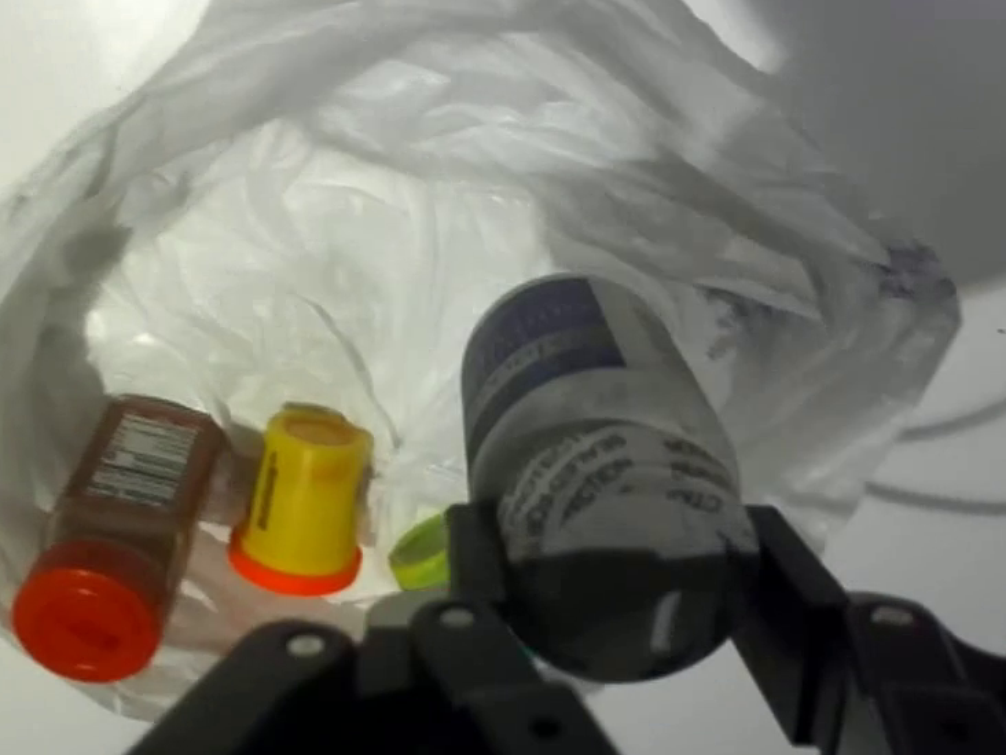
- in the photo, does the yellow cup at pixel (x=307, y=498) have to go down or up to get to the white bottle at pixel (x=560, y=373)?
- up
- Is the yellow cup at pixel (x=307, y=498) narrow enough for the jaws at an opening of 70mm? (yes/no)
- yes
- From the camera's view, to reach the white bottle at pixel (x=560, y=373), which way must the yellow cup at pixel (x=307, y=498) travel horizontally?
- right
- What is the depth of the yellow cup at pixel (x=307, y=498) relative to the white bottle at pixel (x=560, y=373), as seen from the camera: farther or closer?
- farther
